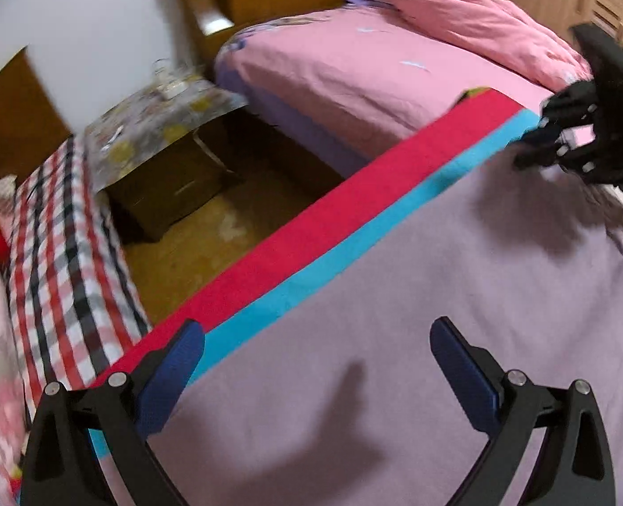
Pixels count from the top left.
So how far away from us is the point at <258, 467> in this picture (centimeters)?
12.6cm

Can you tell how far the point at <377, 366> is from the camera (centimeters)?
15.1cm

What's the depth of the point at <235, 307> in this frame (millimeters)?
190mm

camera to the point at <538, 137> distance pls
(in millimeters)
156mm

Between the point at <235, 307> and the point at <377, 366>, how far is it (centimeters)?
10.5cm

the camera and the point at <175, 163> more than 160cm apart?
no

